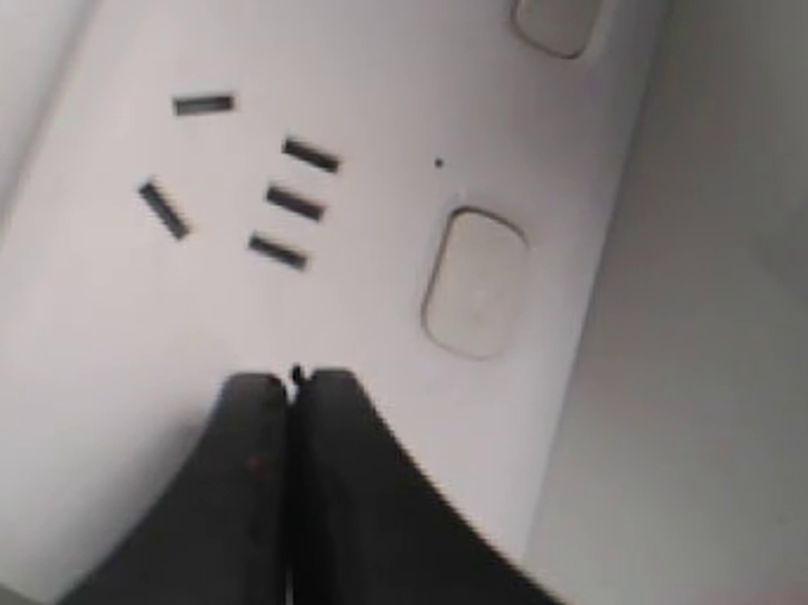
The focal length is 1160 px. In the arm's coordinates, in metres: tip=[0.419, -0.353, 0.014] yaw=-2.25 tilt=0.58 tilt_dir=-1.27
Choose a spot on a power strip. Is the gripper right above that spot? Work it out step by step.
Power strip: at (81, 320)
Going straight down, the gripper lands at: (190, 465)
Offset right in the picture ≈ -0.019 m
Offset up in the picture ≈ 0.020 m
Picture right, in the arm's axes = (cos(yaw), sin(yaw)) = (cos(-2.25), sin(-2.25)) = (-0.628, -0.778)
Picture up, in the arm's axes = (-sin(yaw), cos(yaw)) = (0.778, -0.628)
Move = offset right × picture right + offset up × picture up = -0.019 × (-0.628, -0.778) + 0.020 × (0.778, -0.628) = (0.027, 0.002) m
Goal = tip + move = (0.419, -0.353) + (0.027, 0.002) = (0.446, -0.351) m
Distance to move = √(0.027² + 0.002²) = 0.027 m
Lined up (within 0.02 m)? 0.027 ≥ 0.02, so no
